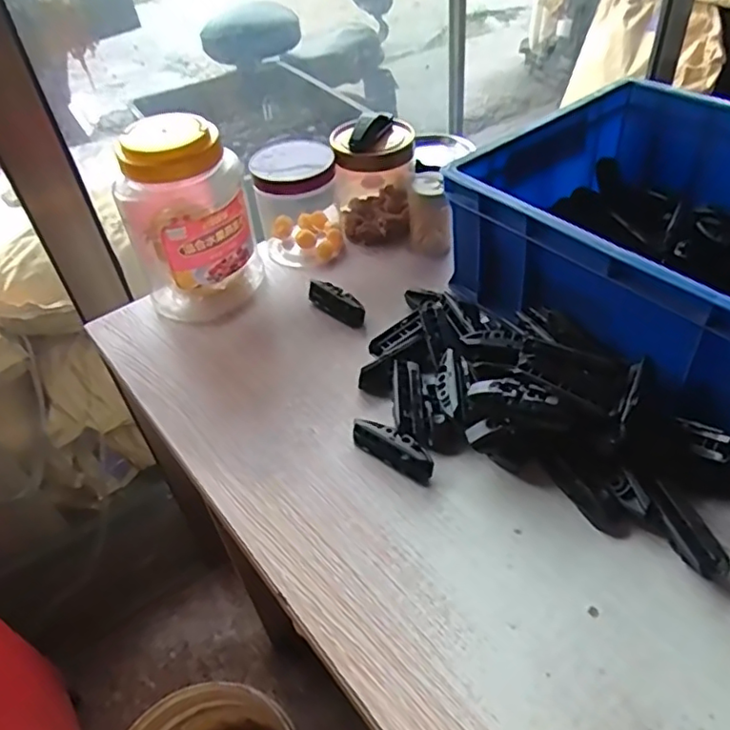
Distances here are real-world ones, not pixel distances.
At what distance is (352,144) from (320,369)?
0.226 metres

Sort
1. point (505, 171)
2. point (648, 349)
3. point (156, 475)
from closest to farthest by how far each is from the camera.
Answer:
point (648, 349) < point (505, 171) < point (156, 475)

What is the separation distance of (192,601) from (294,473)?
2.757 ft

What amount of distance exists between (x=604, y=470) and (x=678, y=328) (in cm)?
10.7

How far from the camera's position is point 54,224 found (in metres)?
0.785

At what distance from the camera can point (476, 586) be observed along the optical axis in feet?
1.259

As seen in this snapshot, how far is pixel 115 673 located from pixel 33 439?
45.1 centimetres

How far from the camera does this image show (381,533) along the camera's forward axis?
1.366 ft

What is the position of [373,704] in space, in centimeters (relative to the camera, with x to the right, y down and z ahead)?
(0.5, 18.9, 33.9)

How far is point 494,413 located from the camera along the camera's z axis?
1.388ft

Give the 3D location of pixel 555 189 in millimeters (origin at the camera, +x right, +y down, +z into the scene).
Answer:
(190, -175, 607)

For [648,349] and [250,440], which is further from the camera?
[250,440]

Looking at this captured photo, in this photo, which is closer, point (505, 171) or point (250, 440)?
point (250, 440)

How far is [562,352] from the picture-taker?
0.447 m

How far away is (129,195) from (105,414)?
29.15 inches

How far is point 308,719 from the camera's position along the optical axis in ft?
3.333

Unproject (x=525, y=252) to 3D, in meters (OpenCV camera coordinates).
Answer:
(0.127, -0.090, 0.483)

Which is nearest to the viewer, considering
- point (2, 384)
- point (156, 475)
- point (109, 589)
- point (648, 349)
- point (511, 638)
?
point (511, 638)

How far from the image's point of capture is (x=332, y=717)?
100.7 cm

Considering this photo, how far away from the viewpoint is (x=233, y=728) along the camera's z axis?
934 mm

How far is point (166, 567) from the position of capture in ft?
3.894

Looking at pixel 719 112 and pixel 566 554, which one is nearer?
pixel 566 554

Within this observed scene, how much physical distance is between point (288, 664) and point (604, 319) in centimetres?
88.9
